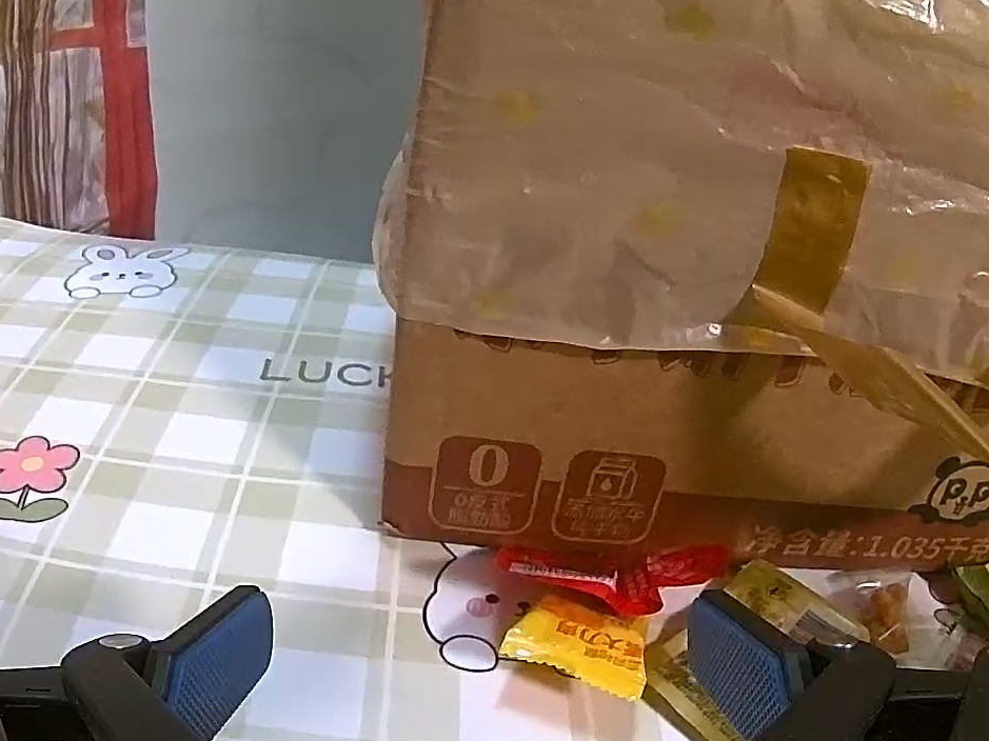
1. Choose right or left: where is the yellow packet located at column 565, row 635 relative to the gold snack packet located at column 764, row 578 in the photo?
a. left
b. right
a
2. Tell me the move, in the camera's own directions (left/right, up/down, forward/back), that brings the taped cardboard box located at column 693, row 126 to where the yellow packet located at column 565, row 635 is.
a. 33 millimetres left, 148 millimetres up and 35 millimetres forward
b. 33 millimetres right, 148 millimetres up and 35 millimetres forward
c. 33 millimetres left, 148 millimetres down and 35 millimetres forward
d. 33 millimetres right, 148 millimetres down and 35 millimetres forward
c
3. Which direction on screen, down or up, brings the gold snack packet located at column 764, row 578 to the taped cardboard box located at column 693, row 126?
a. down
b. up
b
